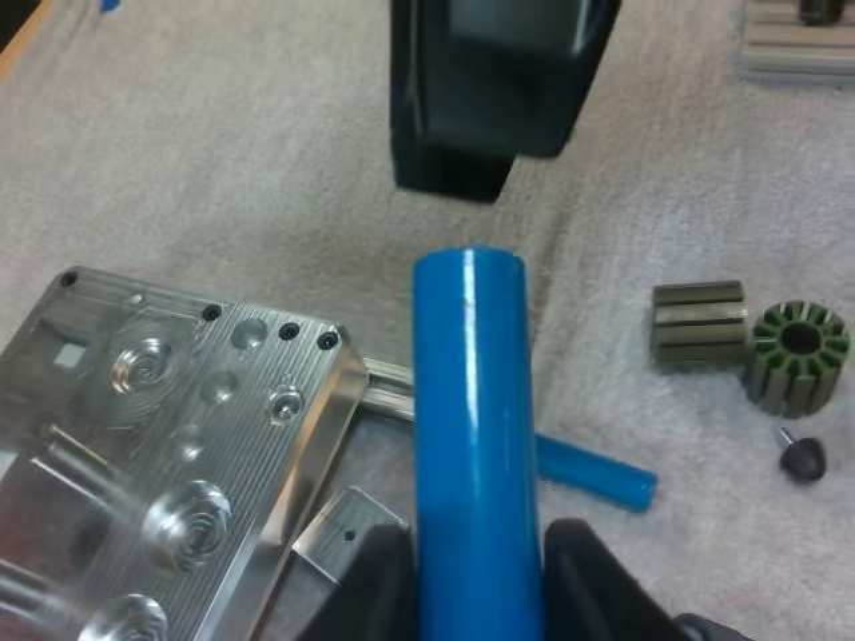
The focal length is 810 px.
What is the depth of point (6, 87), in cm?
66.0
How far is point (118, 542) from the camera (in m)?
0.356
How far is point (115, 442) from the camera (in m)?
0.384
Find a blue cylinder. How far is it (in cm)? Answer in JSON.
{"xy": [628, 486], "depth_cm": 36.7}
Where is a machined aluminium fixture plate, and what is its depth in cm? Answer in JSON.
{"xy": [174, 421], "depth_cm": 38.3}
